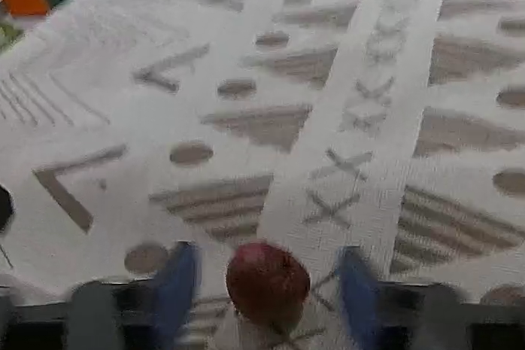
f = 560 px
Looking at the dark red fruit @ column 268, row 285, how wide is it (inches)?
1 inch
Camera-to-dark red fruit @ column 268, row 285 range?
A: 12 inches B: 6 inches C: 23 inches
B: 6 inches
